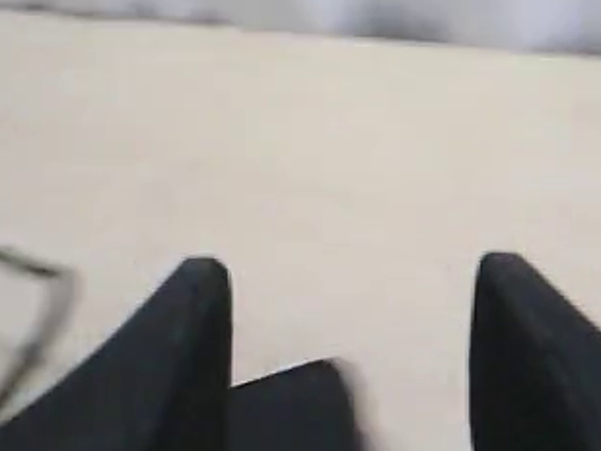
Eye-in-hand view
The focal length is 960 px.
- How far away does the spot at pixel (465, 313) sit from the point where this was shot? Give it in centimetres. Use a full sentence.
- Along the camera's viewing axis, the spot at pixel (465, 313) is 50.4 centimetres out.
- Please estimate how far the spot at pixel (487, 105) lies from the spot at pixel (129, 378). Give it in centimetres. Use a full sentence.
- The Euclidean distance from the spot at pixel (487, 105) to the spot at pixel (129, 378) measures 54.8 centimetres.
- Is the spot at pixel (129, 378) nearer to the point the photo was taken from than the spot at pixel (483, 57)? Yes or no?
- Yes.
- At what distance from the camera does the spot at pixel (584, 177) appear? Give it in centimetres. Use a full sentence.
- In this image, the depth of the spot at pixel (584, 177) is roughly 54.8 centimetres.
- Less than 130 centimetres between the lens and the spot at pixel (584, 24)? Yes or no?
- Yes.
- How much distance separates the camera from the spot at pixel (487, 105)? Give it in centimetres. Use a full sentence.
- The distance from the camera to the spot at pixel (487, 105) comes out to 61.1 centimetres.
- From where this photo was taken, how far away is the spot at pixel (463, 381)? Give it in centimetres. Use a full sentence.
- The z-distance from the camera to the spot at pixel (463, 381) is 47.9 centimetres.
